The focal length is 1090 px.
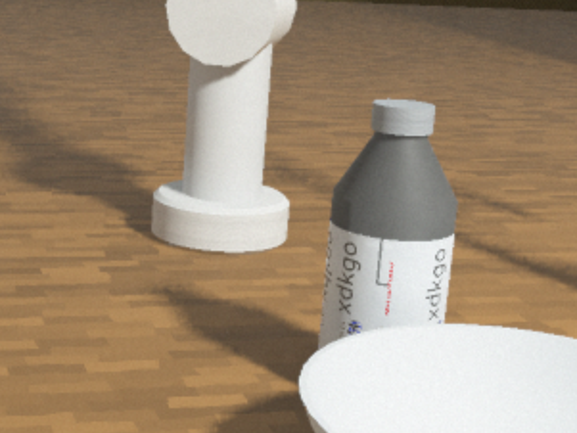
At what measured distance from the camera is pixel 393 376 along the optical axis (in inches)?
20.01

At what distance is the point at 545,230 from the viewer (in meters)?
0.942

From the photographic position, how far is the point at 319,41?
2.505m

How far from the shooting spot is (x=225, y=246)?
0.789m

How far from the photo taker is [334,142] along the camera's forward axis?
126.8cm

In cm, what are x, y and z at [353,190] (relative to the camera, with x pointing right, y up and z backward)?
(3.1, 1.3, -53.4)

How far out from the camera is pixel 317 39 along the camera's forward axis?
2.549 meters

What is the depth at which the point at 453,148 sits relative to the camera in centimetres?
128.8

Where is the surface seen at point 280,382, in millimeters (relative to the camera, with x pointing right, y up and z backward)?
(-4, -87, -578)

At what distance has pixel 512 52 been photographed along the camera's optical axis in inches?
99.69

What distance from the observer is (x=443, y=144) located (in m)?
1.308

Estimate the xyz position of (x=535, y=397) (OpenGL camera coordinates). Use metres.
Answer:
(0.112, -0.083, -0.518)
